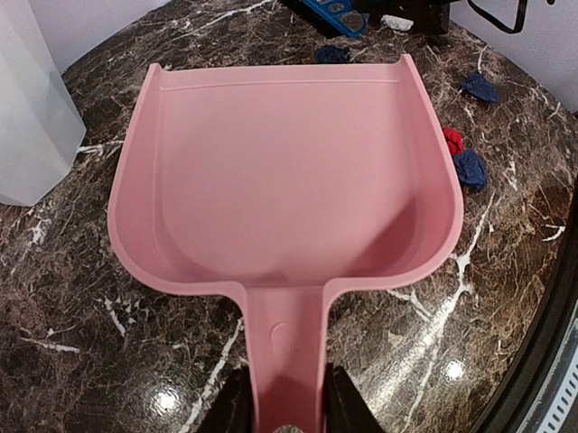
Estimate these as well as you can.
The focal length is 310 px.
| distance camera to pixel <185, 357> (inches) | 9.2 |
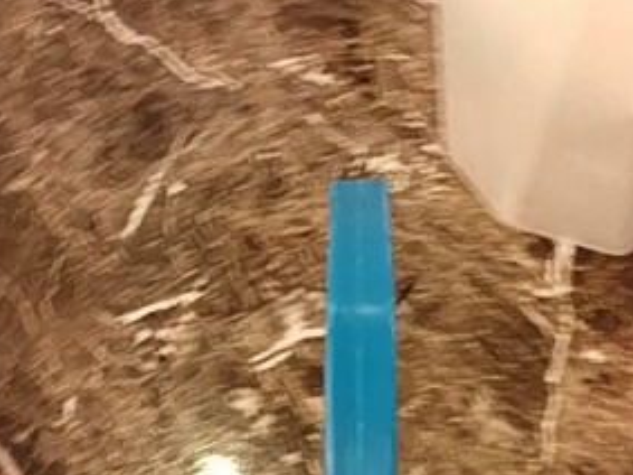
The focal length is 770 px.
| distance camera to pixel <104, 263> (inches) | 15.3 |
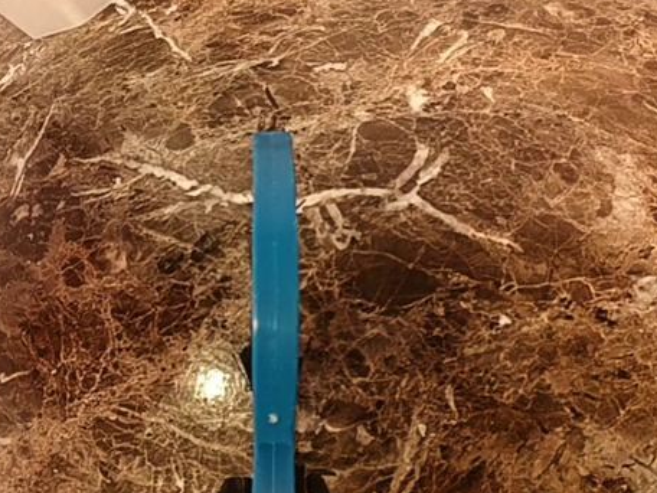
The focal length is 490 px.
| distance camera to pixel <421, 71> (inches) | 8.2 |
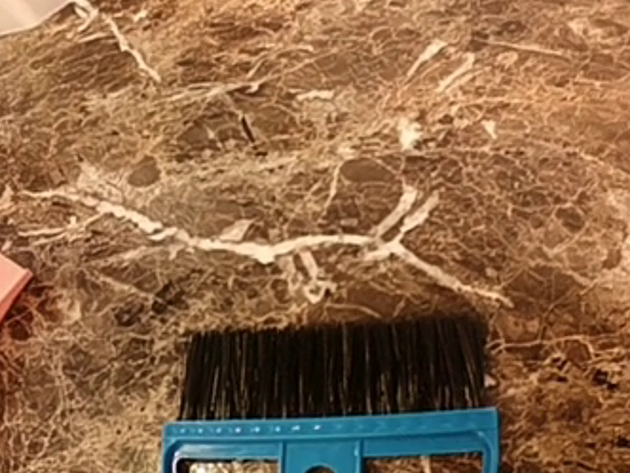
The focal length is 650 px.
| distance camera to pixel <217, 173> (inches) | 10.3 |
